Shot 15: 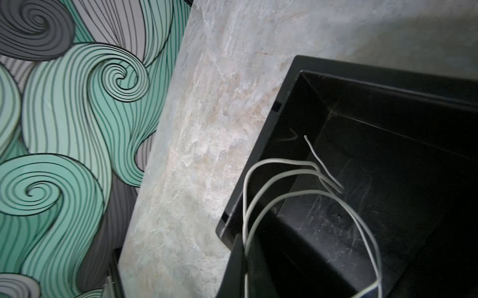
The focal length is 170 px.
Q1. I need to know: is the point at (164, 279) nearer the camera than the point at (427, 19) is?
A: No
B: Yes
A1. A

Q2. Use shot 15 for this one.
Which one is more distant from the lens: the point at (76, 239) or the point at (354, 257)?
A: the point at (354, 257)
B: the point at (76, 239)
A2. B

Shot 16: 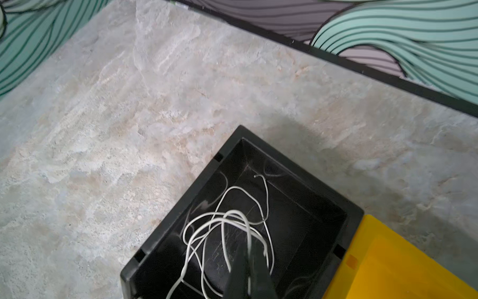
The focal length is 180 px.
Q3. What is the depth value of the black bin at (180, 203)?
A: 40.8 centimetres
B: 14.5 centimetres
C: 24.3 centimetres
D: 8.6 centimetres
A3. B

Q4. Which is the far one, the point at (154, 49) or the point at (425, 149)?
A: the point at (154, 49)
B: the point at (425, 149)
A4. A

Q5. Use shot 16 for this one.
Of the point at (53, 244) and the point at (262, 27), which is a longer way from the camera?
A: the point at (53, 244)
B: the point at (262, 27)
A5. B

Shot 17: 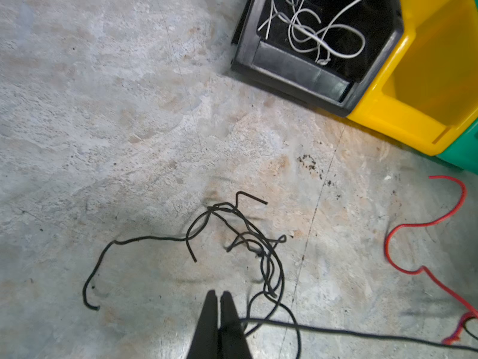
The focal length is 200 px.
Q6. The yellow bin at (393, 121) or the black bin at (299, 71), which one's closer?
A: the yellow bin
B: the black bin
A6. B

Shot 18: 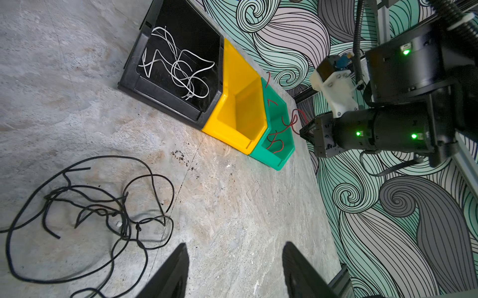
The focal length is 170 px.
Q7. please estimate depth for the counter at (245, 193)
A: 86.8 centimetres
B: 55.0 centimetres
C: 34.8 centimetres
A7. C

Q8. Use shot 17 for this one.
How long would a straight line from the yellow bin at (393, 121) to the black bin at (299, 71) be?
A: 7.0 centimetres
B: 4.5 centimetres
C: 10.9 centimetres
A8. C

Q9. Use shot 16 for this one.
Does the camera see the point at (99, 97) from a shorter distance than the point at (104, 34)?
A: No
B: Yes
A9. B

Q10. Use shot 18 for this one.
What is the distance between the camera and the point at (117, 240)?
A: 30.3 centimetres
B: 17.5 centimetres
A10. B

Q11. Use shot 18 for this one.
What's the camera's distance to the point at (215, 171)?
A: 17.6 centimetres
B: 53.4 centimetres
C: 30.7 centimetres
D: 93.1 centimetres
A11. C

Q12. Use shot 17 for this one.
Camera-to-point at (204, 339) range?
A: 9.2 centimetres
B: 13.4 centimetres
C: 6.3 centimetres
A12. C

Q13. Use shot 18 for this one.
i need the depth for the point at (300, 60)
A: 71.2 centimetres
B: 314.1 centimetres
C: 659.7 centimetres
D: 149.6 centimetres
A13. A

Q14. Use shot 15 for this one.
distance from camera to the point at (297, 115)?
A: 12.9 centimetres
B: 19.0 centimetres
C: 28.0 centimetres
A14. A

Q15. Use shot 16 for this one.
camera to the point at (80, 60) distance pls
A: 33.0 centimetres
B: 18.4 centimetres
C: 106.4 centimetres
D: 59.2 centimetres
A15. A

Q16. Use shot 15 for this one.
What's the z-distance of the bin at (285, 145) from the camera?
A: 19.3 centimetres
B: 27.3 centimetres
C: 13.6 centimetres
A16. C

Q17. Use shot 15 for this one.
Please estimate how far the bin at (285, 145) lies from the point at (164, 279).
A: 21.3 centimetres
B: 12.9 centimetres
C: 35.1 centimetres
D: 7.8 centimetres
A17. C

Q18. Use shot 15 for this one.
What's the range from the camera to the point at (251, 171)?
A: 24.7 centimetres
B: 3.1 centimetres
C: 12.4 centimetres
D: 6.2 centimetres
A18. C

